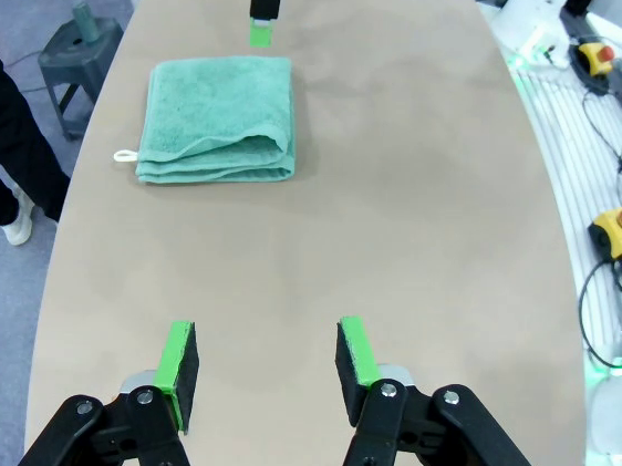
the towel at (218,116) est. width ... 17.2 cm.
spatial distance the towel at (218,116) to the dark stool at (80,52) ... 103.0 cm.
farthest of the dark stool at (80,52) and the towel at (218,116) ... The dark stool.
